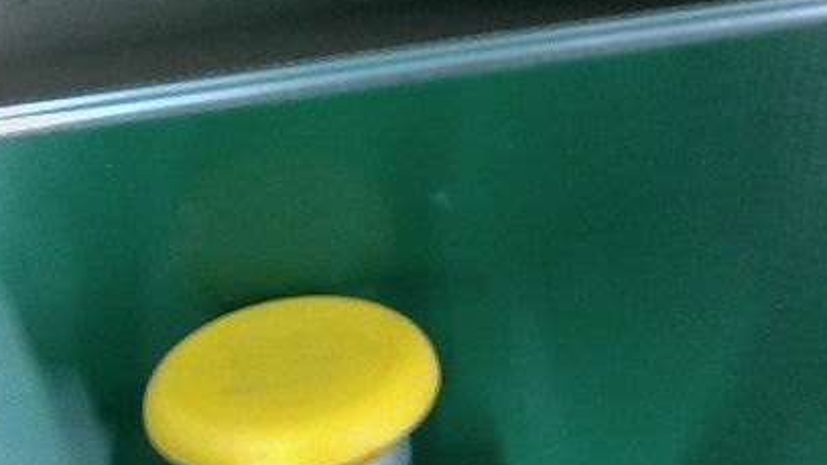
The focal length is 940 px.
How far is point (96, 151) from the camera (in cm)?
13.3
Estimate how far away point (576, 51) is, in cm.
13.1
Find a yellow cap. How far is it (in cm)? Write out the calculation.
Location: (291, 390)
Opposite edges: (147, 391), (435, 391)
Span in pixels = 435 - 147 = 288 px
Real span: about 4.0 cm
Depth = focal length * real span / span in pixels = 940 * 4.0 / 288 = 13.1 cm
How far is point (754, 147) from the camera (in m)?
0.136
